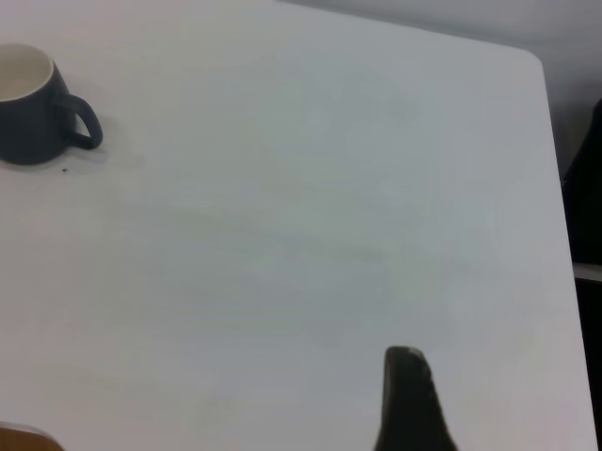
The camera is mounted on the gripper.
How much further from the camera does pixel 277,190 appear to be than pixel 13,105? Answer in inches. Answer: 3.3 inches
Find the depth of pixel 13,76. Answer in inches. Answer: 22.0 inches
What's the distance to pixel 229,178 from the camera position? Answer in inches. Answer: 23.2 inches
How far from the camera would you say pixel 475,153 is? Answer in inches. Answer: 25.3 inches
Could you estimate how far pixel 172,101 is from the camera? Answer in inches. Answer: 25.1 inches
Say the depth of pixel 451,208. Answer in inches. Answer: 23.6 inches
